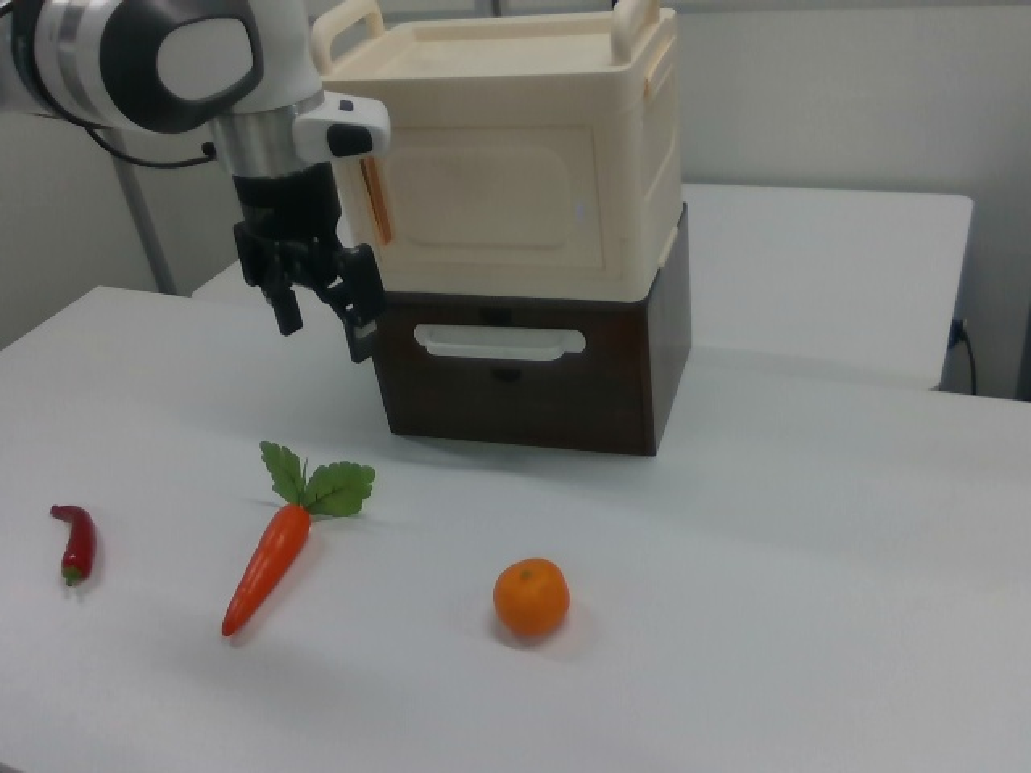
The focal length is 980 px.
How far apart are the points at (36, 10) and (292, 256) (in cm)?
24.8
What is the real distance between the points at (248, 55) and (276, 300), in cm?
25.0
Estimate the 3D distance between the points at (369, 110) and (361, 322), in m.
0.16
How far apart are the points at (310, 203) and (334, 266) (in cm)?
6.3
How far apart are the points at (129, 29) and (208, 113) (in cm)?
7.2
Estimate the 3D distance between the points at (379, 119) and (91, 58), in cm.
20.3
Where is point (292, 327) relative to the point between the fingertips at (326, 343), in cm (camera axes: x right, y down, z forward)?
-3.4, -1.5, 2.2
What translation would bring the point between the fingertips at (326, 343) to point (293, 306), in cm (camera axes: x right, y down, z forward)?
-3.2, -3.3, 1.7
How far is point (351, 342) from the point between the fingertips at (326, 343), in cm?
5.5
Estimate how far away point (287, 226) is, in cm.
74.4
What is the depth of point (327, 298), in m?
0.78
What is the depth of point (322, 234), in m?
0.76
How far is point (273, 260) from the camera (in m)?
0.80
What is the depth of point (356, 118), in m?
0.71
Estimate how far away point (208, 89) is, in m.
0.62
